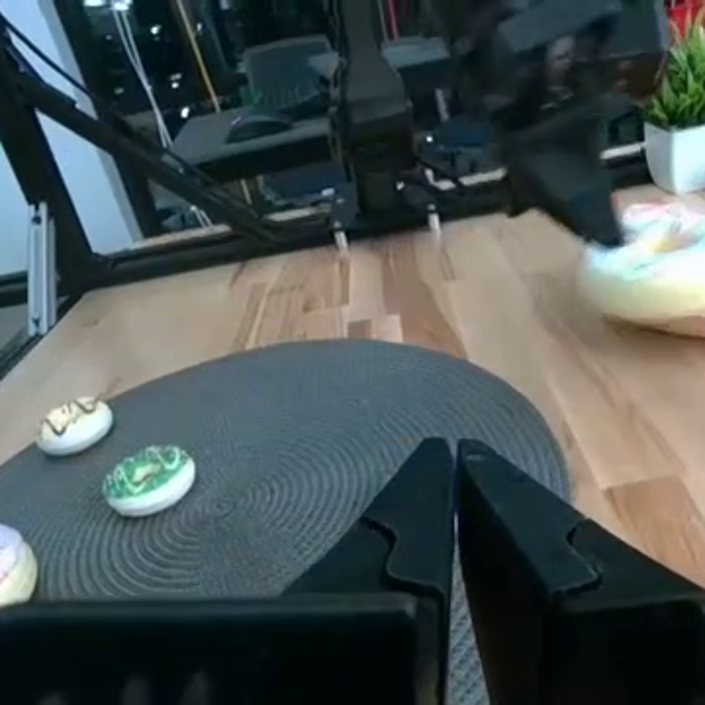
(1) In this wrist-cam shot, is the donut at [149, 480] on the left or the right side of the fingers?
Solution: Left
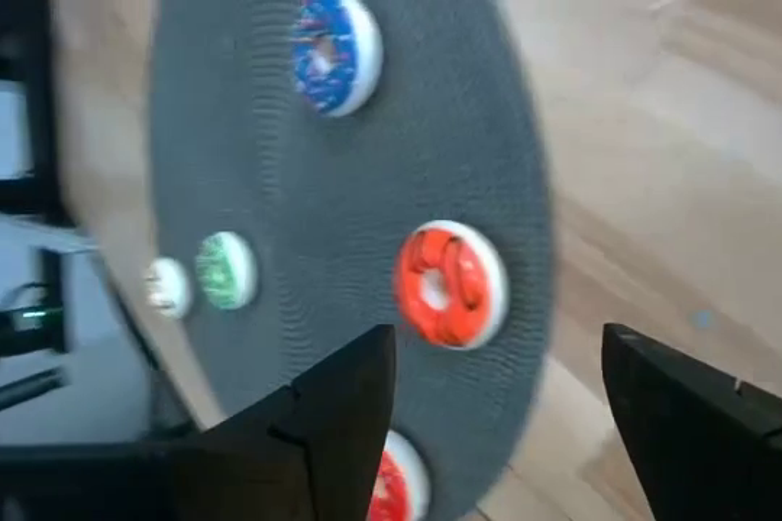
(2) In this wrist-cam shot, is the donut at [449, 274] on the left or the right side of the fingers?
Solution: Left
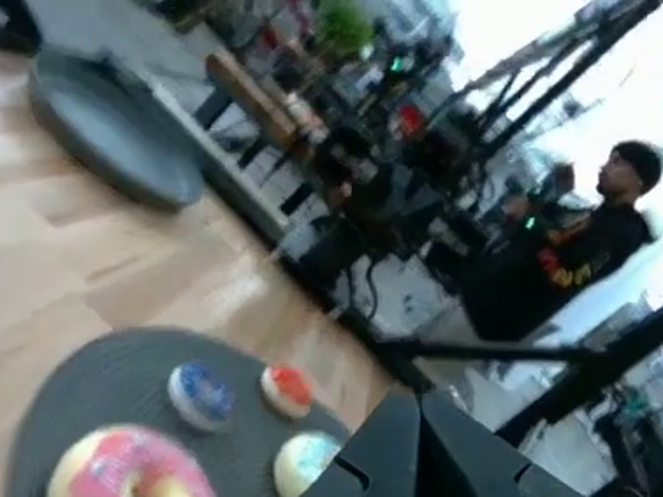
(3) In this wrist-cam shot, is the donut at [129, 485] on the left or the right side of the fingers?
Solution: Left
